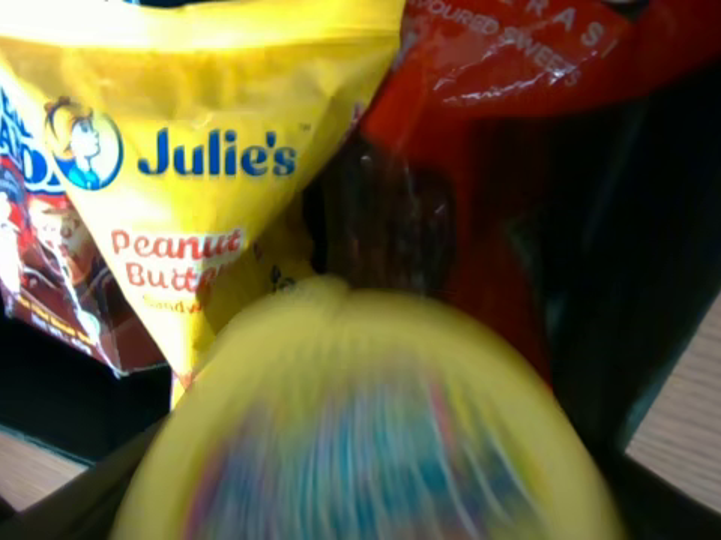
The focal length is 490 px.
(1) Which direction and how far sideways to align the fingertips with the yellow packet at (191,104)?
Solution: Left by 2.4 cm
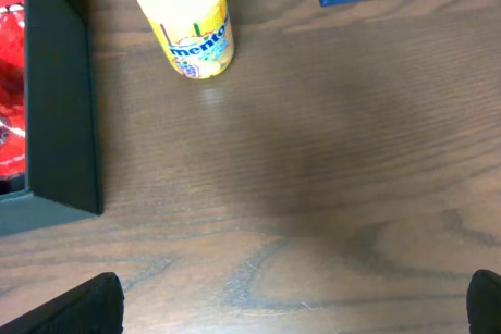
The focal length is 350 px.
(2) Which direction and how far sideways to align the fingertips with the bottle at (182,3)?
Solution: Left by 6.8 cm
